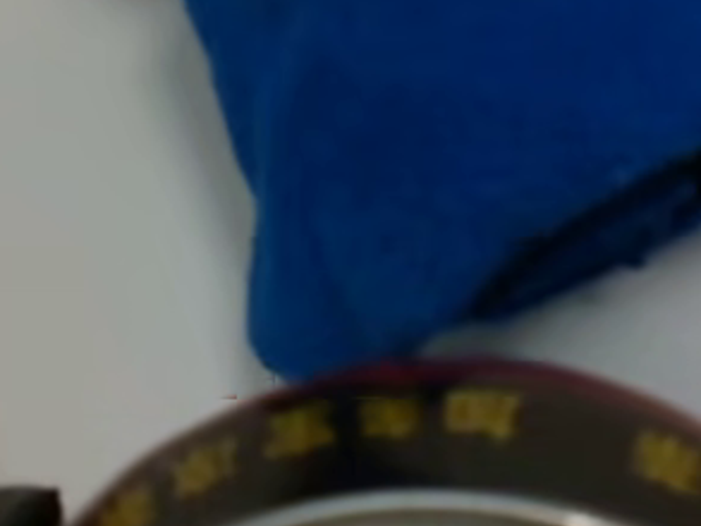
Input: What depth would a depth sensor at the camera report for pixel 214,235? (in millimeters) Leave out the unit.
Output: 206
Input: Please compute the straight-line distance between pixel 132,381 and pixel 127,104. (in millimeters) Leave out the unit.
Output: 40
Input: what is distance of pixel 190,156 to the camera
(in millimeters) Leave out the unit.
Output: 207
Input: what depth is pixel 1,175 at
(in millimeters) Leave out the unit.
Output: 215
